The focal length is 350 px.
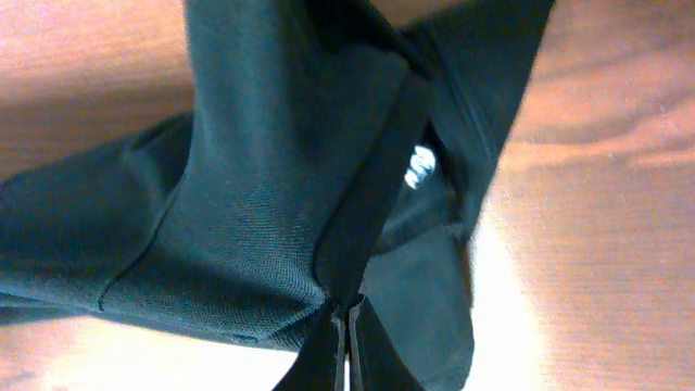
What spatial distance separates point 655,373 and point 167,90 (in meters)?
0.358

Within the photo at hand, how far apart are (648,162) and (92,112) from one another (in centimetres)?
36.6

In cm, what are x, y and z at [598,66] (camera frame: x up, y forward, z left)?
(6.5, 17.8, -13.0)

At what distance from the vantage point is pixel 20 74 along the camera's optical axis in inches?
10.97

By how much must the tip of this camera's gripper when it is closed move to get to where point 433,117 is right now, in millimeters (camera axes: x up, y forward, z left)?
(77, 99, -50)

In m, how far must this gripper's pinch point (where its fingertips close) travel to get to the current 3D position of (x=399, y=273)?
0.137

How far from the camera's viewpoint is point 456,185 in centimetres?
20.6

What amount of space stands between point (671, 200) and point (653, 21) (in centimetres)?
9.1

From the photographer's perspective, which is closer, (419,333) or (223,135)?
(223,135)

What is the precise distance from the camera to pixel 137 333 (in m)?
0.317

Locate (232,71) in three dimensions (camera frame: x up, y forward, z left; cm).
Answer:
(5.7, 16.4, 5.2)

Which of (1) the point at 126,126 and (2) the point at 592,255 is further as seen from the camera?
(1) the point at 126,126

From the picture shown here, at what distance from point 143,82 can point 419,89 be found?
19.7 centimetres

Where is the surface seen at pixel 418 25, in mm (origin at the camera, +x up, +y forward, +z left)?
(91, 189, -40)

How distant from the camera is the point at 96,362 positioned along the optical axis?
1.123ft

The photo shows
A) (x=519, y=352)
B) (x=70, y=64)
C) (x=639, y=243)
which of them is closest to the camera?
(x=639, y=243)

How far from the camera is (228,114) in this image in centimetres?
16.5

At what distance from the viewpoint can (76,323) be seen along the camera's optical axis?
33.6 cm

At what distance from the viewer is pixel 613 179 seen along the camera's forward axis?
0.188 metres

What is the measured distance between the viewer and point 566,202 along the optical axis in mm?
197

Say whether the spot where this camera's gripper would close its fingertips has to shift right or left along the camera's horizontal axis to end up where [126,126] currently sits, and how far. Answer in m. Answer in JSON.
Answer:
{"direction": "left", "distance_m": 0.164}

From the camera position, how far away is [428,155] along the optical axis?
0.647ft

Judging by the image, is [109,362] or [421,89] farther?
[109,362]

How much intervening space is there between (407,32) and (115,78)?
0.698 feet

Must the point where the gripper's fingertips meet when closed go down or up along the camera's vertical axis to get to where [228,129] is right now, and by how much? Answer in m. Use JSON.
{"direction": "up", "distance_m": 0.065}

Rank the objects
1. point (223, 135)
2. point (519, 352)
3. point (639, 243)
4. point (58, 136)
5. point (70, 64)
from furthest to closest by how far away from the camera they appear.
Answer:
point (58, 136), point (70, 64), point (519, 352), point (639, 243), point (223, 135)

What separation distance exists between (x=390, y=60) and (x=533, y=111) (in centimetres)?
8.3
